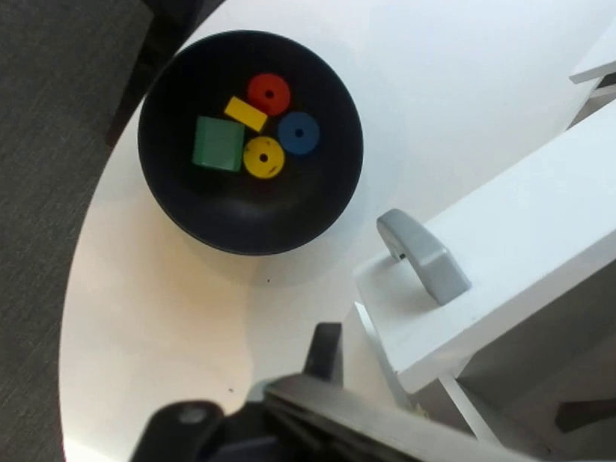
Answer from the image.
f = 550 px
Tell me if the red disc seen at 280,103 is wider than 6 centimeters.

Nope.

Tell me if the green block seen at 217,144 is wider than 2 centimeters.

Yep.

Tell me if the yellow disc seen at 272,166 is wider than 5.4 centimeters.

Nope.

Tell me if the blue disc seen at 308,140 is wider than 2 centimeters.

Yep.

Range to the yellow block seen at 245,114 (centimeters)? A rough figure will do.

Roughly 45 centimeters.

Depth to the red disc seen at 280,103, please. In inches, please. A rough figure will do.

It's roughly 18 inches from the lens.

